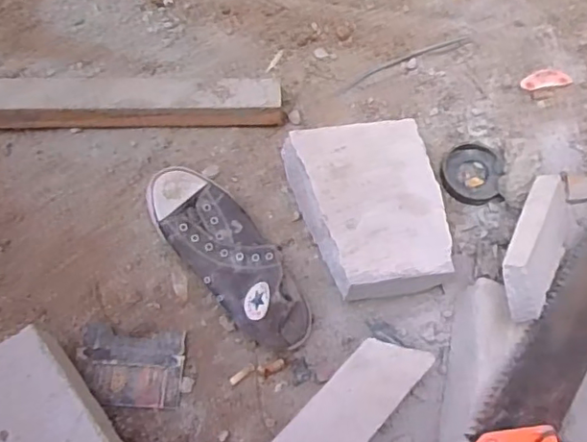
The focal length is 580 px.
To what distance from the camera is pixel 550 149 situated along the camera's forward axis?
2.641 ft

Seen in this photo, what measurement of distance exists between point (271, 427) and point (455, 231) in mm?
330

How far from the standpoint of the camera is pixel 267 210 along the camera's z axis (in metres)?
0.756

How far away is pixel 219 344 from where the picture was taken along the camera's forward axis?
2.272ft

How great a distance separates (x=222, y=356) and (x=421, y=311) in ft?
0.809

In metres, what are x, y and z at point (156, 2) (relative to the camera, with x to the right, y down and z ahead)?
(-0.205, -0.327, 0.865)

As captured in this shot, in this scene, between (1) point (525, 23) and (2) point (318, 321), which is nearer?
(2) point (318, 321)

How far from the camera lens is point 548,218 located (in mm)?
649

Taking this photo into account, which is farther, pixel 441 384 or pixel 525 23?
pixel 525 23

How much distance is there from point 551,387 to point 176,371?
1.309ft

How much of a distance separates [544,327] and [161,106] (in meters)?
0.537

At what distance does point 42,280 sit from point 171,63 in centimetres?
34.7

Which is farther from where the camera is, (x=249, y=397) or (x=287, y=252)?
(x=287, y=252)

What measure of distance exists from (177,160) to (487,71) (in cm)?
47.1

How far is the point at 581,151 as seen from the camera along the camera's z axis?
2.594 feet

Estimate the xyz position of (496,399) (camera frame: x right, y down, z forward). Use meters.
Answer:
(0.199, 0.174, 0.567)

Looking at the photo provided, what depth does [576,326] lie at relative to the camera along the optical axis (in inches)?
24.11

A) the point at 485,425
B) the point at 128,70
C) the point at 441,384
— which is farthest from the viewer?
the point at 128,70

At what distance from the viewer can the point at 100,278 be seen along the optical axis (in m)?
0.714

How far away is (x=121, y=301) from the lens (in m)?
0.701

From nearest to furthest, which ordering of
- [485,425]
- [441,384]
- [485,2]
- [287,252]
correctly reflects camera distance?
[485,425]
[441,384]
[287,252]
[485,2]

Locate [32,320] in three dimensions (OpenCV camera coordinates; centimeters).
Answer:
(-30.9, 11.7, 68.3)

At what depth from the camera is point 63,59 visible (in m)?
0.812
